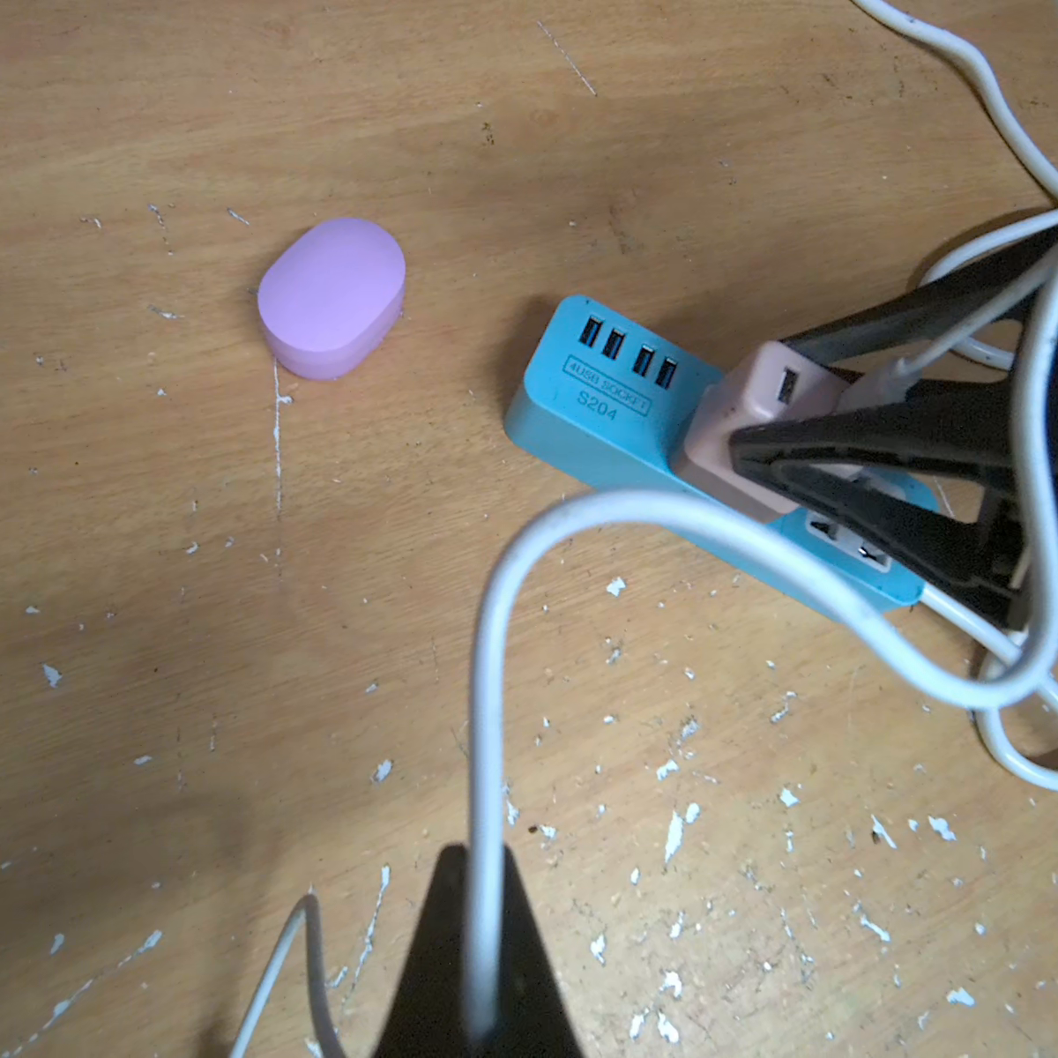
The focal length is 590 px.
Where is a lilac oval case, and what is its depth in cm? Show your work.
Position in the image: (333, 288)
Opposite edges: (275, 356), (390, 235)
Size in pixels = sqrt((390 - 275)**2 + (356 - 235)**2) = 167 px
Real size ~ 6.0 cm
Depth = focal length * real size / size in pixels = 590 * 6.0 / 167 = 21.2 cm
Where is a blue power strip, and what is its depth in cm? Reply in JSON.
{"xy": [610, 391], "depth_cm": 20.6}
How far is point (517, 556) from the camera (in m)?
0.074
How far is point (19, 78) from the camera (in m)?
0.245
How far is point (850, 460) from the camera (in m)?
0.153
